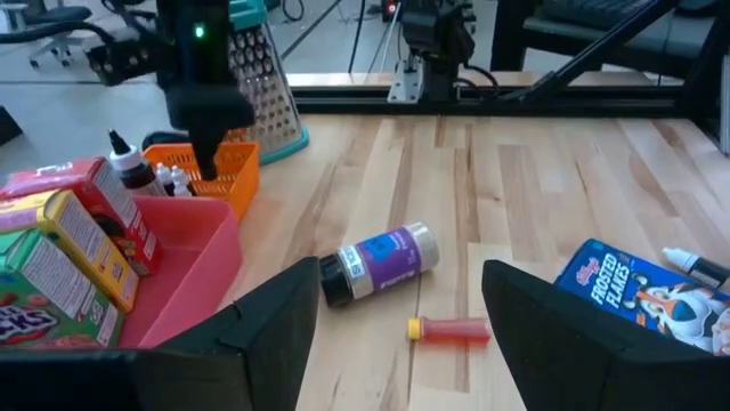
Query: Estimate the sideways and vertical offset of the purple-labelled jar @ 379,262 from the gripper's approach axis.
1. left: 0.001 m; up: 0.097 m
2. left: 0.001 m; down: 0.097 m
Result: 2.
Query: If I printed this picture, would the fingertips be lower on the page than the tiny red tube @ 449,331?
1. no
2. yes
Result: 1.
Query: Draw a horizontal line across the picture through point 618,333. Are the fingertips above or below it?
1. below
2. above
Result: 2.
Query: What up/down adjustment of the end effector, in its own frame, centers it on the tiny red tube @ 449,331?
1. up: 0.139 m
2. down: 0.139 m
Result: 2.
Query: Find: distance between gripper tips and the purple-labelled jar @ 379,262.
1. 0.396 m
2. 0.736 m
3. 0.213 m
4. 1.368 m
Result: 3.
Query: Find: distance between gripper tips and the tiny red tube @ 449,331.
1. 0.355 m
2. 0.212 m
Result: 2.
